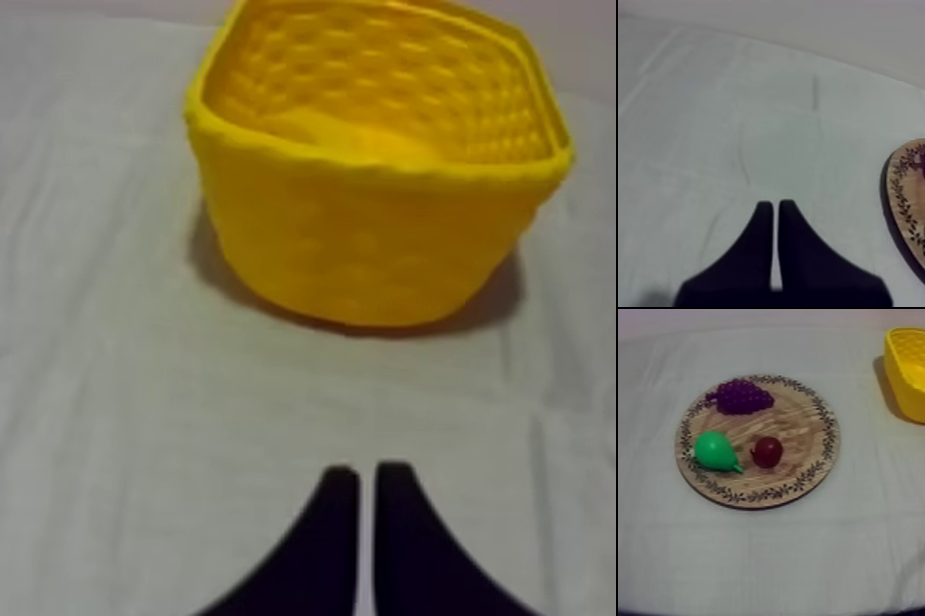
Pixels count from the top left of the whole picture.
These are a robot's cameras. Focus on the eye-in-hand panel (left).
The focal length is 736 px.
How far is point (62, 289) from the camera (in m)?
0.344
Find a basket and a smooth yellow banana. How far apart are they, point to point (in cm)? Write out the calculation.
Basket: at (373, 227), depth ~ 30.5 cm
Smooth yellow banana: at (336, 127), depth ~ 47.9 cm
Gap across the image ~ 10.6 cm
Depth gap = 47.9 - 30.5 = 17.4 cm
Distance = sqrt(gap across the image**2 + depth gap**2) = sqrt(10.6**2 + 17.4**2) = 20.4 cm
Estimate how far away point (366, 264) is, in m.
0.327
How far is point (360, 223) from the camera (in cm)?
30.3
